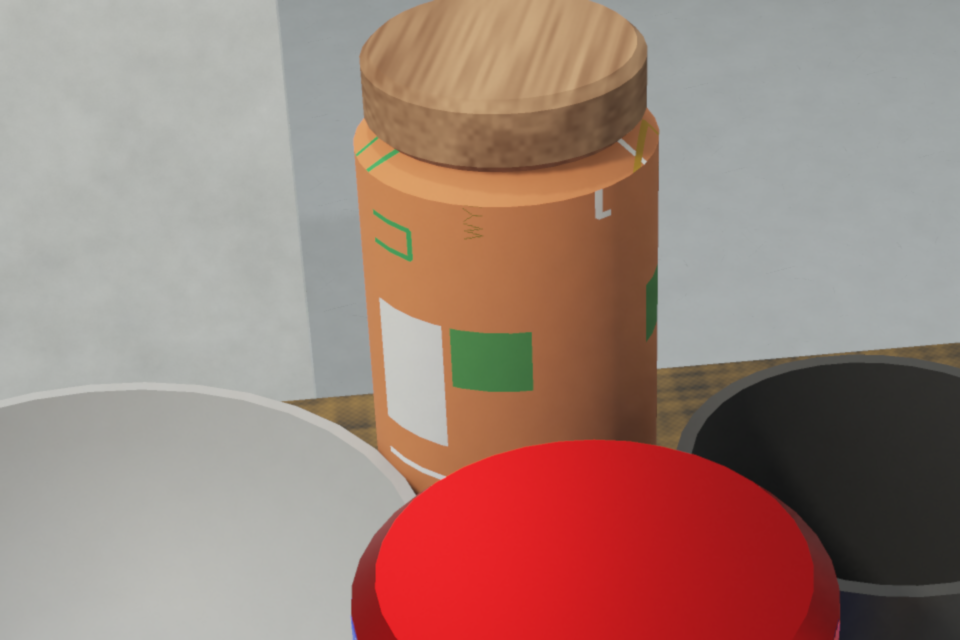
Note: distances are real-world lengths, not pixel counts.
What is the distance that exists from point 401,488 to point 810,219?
7.028ft

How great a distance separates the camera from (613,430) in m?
0.410

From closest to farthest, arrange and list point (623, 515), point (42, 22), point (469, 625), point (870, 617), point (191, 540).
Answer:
1. point (469, 625)
2. point (623, 515)
3. point (870, 617)
4. point (191, 540)
5. point (42, 22)

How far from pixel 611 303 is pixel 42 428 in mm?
141

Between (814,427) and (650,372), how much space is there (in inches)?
1.40

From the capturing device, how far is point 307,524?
0.444 meters

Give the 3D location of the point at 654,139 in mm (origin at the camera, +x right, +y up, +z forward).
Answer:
(34, 36, 395)

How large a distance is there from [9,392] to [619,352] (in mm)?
1356

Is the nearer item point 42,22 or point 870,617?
point 870,617

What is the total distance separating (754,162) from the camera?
8.682 ft

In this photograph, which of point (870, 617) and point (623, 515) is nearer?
point (623, 515)

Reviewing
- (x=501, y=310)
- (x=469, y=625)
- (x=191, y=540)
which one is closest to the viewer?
(x=469, y=625)

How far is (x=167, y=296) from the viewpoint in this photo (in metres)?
1.656

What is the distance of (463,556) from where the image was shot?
305 millimetres

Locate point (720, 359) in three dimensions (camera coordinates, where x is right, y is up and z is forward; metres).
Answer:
(0.269, -0.044, 2.243)

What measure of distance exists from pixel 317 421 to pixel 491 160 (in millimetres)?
92

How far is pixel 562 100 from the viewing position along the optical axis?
369mm

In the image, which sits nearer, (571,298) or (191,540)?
(571,298)

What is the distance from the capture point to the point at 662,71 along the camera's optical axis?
2.901 m

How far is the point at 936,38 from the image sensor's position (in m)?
2.962

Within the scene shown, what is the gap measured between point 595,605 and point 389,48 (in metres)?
0.139

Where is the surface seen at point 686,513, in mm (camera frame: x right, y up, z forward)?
(32, -30, 312)

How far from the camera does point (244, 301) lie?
166.5cm
